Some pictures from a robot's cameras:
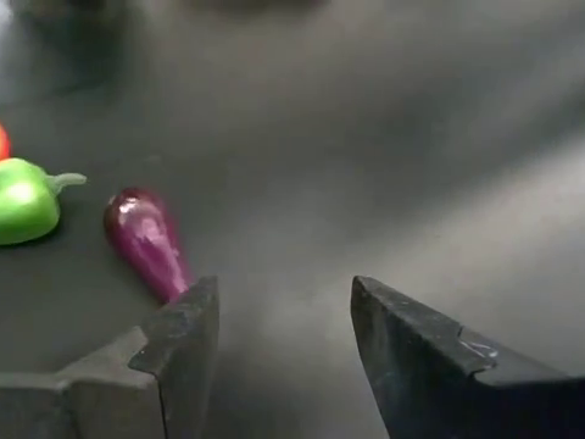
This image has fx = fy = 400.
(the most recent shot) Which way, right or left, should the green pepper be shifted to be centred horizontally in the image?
right
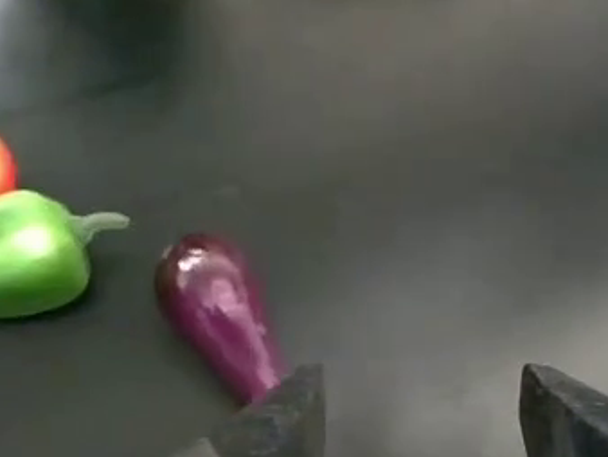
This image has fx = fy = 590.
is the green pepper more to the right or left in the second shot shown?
left
